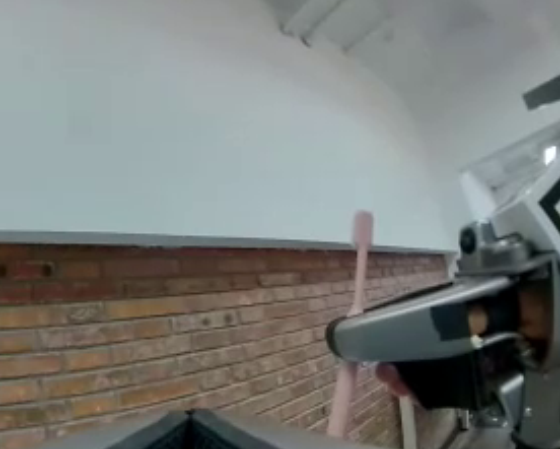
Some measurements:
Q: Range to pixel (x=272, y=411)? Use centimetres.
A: Somewhere near 90.5 cm.
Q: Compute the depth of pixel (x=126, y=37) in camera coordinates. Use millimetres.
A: Roughly 882 mm.
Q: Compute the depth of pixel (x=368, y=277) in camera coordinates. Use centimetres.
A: Roughly 163.3 cm from the viewpoint.
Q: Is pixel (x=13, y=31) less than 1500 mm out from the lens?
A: Yes
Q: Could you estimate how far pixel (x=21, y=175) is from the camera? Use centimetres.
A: It's 50.2 cm away.
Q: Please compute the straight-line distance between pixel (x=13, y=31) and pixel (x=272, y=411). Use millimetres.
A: approx 1411 mm
